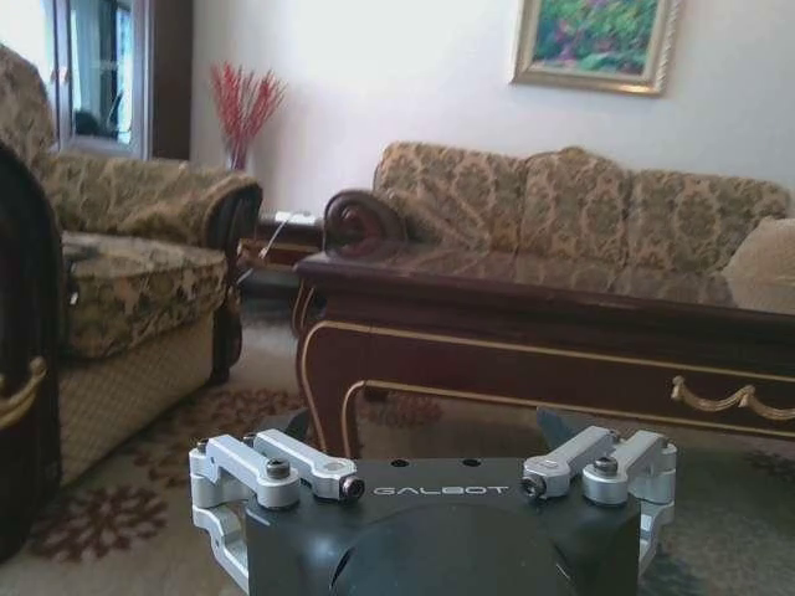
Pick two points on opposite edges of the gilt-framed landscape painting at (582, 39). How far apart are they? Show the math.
True size ≈ 77.0 cm
Edges: (520, 34), (670, 48)
Apparent size = √((670 - 520)² + (48 - 34)²) = 151 px
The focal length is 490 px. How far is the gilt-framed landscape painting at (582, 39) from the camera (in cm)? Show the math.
Distance from the camera = focal length · true size / apparent size = 490 · 77.0 / 151 = 249.9 cm
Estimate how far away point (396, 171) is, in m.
2.404
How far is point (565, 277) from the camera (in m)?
0.924
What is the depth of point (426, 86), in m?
2.600
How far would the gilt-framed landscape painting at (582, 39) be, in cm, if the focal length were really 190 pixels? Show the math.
Distance from the camera = focal length · true size / apparent size = 190 · 77.0 / 151 = 96.9 cm
